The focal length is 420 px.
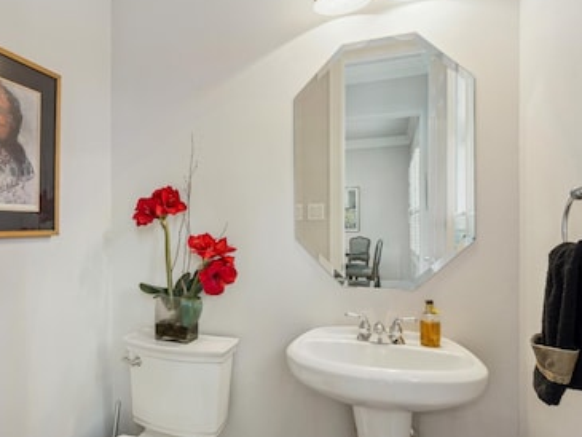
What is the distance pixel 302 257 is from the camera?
1674mm

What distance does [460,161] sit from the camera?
5.22 ft

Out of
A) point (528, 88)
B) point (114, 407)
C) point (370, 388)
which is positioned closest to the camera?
point (370, 388)

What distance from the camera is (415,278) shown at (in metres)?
1.59

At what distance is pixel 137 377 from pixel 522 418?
1.34m

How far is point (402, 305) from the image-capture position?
1.59 metres

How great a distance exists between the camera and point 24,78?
1314 mm

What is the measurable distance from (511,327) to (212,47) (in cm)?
152

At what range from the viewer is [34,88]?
136 centimetres

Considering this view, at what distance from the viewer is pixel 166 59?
5.96 feet

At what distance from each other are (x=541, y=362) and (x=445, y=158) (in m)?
0.79

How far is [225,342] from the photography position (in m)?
1.64

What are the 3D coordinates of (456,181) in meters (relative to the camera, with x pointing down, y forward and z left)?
(-0.12, 1.59, -0.54)

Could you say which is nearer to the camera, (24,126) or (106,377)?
(24,126)

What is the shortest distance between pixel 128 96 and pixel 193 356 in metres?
1.19

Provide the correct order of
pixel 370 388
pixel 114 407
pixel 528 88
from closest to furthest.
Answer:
pixel 370 388, pixel 528 88, pixel 114 407

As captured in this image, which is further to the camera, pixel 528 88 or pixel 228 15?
pixel 228 15

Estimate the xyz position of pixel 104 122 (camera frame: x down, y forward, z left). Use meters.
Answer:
(-0.44, 1.79, 0.86)

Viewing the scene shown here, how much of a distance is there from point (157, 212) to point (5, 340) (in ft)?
2.28

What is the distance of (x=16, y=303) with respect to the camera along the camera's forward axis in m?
1.27

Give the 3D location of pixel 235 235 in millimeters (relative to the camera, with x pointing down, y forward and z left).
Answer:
(72, 1722, 245)

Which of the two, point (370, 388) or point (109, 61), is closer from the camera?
point (370, 388)

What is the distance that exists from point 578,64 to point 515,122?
0.40m
